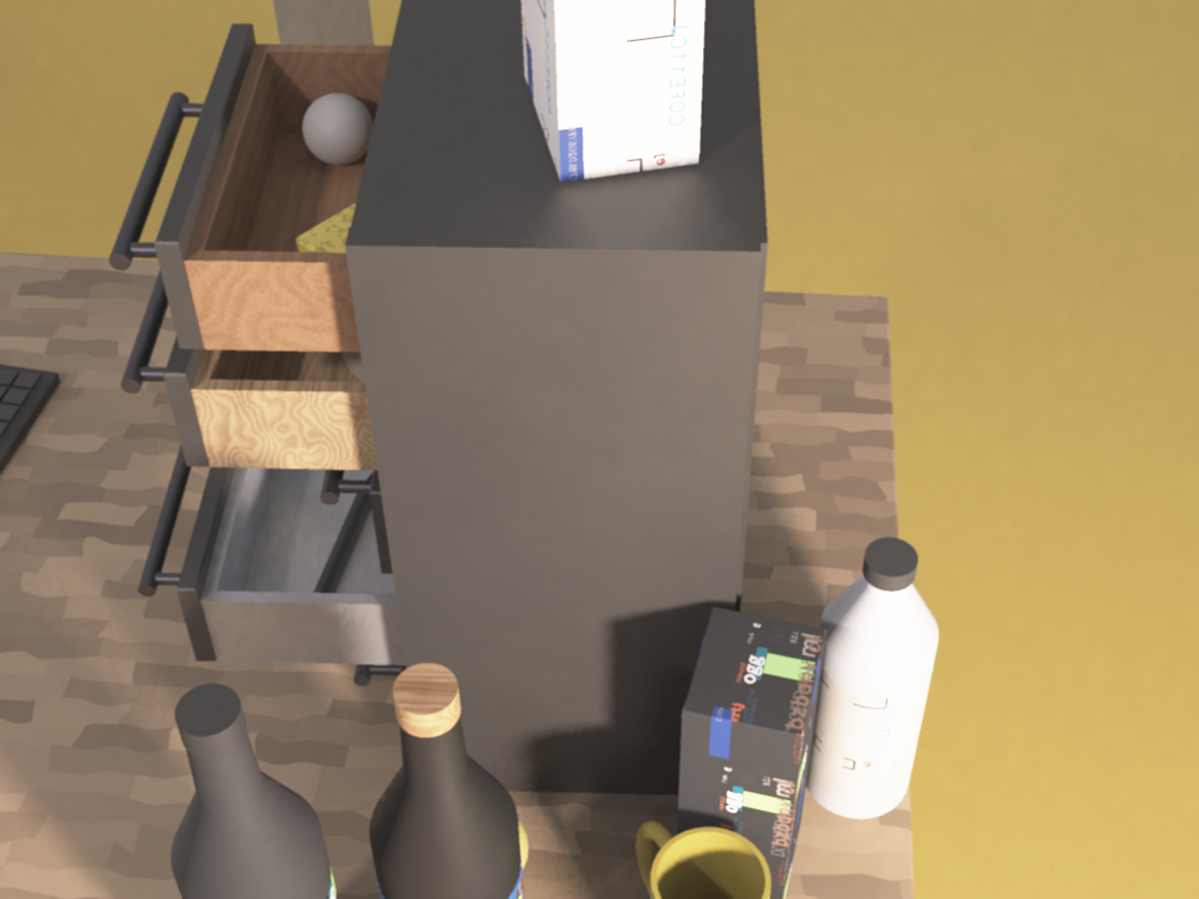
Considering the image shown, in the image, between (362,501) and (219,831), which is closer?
(219,831)

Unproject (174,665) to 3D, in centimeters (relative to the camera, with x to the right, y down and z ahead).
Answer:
(-29.3, 14.9, 117.8)

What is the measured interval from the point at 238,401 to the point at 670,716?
33.2 cm

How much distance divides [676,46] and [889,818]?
1.766 feet

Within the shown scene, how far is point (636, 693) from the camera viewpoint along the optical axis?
1.025m

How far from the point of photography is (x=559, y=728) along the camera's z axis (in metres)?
1.053

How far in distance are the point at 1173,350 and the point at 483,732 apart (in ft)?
5.732

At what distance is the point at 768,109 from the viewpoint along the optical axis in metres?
2.962

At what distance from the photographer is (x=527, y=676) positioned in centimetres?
101.7

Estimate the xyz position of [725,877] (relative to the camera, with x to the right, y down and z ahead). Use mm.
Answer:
(73, 246, 981)

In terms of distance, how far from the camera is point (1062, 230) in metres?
2.715

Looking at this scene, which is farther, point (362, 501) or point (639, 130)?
point (362, 501)

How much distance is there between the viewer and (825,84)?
3.015 m

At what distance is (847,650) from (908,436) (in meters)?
1.440

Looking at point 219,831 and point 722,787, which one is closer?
point 219,831

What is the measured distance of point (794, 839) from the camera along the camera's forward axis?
103.6cm

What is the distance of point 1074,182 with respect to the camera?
280.4 cm
